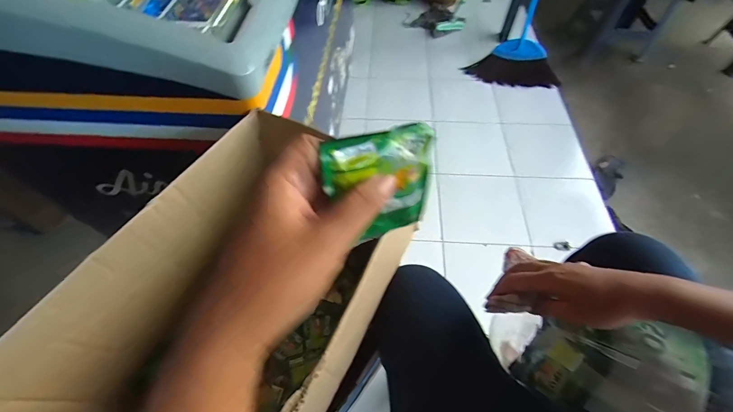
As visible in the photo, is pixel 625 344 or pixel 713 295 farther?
pixel 625 344

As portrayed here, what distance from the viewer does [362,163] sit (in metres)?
0.179

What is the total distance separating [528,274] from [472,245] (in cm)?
72.4

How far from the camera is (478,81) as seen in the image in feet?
4.831

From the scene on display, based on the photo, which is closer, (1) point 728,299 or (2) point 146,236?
(1) point 728,299

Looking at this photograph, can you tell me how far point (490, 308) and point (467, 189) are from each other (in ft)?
3.224

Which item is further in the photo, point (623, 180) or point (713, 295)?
point (623, 180)

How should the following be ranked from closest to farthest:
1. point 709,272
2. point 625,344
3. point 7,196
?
point 625,344
point 7,196
point 709,272

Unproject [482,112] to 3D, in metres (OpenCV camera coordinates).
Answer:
(0.573, -0.462, 1.573)

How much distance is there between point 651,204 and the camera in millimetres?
1336

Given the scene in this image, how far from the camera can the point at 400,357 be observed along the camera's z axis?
0.421 meters

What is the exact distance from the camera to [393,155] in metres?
0.190

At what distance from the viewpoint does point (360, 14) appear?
5.645 feet

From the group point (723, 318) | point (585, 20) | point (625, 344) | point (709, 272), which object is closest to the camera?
point (723, 318)

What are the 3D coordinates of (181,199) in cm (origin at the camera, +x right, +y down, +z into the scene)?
(-25.5, -1.0, 44.0)

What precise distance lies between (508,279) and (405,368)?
0.571 feet

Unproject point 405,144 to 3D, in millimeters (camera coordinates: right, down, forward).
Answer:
(23, -37, 192)

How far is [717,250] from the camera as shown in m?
1.300

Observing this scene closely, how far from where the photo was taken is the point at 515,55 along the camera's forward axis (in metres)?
1.464

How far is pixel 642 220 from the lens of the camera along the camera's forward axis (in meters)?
1.360

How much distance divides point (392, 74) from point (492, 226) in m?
0.940

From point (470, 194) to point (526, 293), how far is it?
0.999 m

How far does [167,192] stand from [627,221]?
168.1cm
